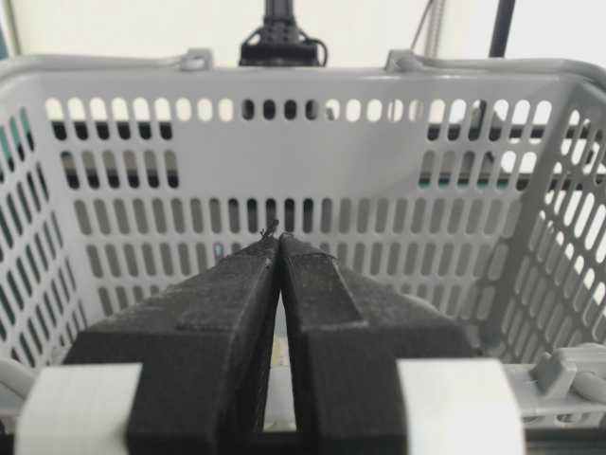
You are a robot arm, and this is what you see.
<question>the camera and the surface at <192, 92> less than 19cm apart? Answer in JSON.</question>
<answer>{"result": false}</answer>
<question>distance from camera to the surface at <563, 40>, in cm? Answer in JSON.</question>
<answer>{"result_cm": 99.8}</answer>
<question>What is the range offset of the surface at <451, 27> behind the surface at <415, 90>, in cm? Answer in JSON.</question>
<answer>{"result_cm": 55.5}</answer>
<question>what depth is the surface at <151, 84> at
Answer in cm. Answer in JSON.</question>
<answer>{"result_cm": 39.4}</answer>
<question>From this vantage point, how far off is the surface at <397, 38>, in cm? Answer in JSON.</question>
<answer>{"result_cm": 96.0}</answer>
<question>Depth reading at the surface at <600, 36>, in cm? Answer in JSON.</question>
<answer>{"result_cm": 99.7}</answer>
